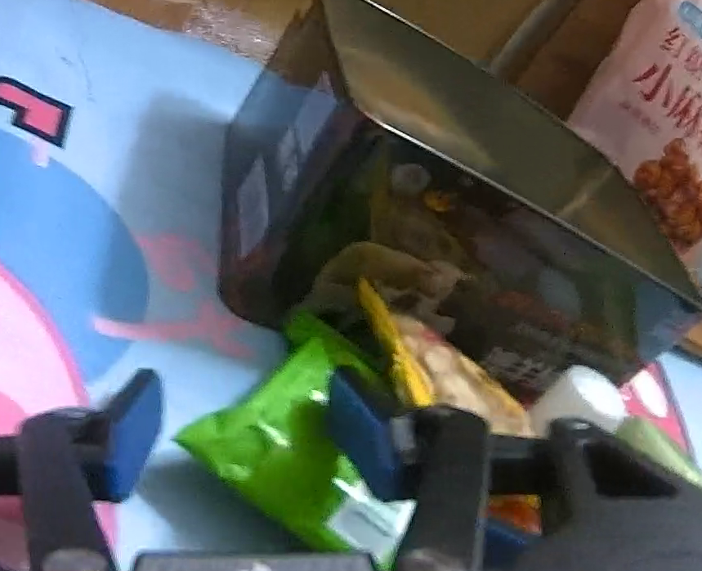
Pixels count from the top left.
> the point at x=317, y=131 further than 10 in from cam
nope
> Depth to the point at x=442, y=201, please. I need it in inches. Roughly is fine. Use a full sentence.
Seen from the camera, the point at x=442, y=201 lies at a depth of 7 in.
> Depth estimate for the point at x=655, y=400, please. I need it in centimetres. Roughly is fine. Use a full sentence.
Along the camera's viewing axis, the point at x=655, y=400 is 36 cm out.
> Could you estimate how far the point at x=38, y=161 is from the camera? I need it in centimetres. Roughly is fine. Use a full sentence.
The estimated depth of the point at x=38, y=161 from the camera is 19 cm.
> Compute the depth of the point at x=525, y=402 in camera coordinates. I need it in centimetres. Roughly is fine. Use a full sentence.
In this image, the depth of the point at x=525, y=402 is roughly 27 cm.
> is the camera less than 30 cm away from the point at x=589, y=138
nope
